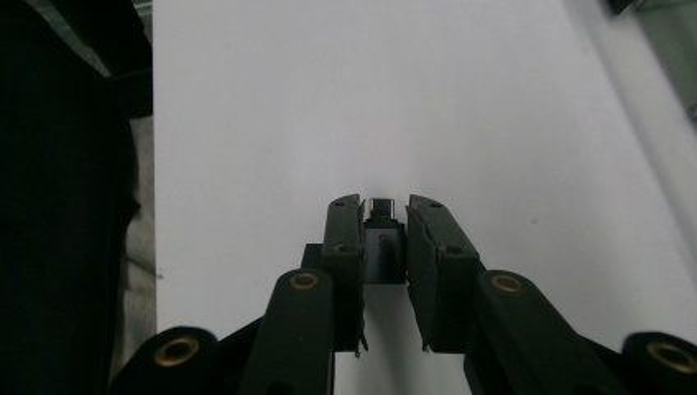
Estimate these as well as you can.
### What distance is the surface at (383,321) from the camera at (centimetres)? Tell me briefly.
The distance from the camera to the surface at (383,321) is 11.5 centimetres.

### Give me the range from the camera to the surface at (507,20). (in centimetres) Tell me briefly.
The camera is separated from the surface at (507,20) by 14.5 centimetres.

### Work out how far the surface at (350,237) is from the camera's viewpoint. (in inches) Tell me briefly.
The depth of the surface at (350,237) is 3.1 inches.

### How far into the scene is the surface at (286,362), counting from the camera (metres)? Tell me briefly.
Along the camera's viewing axis, the surface at (286,362) is 0.049 metres out.

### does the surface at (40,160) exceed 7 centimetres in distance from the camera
yep

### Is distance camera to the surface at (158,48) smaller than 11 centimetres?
nope

